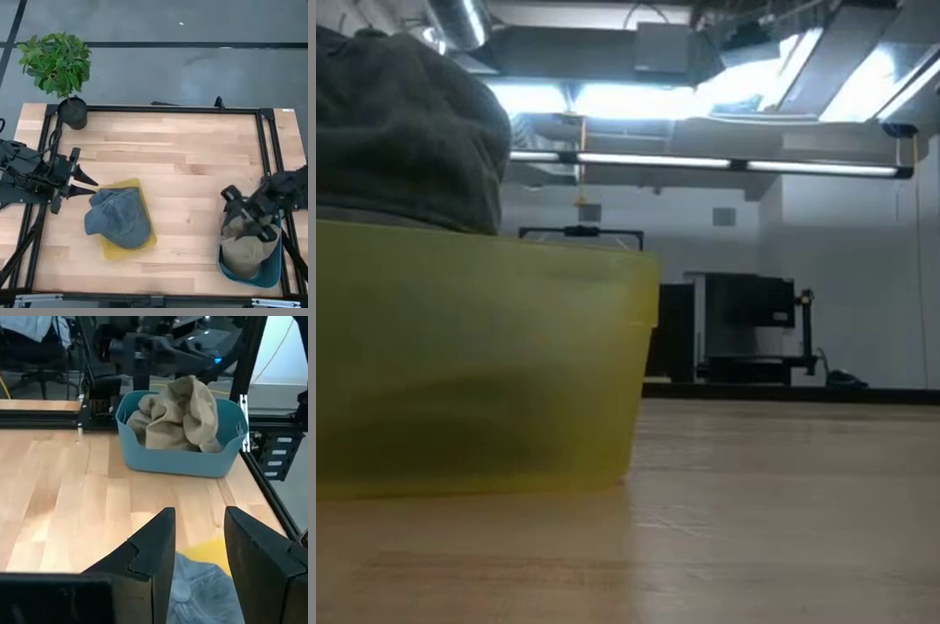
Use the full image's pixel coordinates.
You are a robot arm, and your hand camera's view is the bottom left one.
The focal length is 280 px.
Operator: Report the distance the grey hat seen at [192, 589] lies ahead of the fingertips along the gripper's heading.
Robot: 6.7 cm
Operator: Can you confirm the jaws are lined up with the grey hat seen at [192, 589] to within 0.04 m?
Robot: No
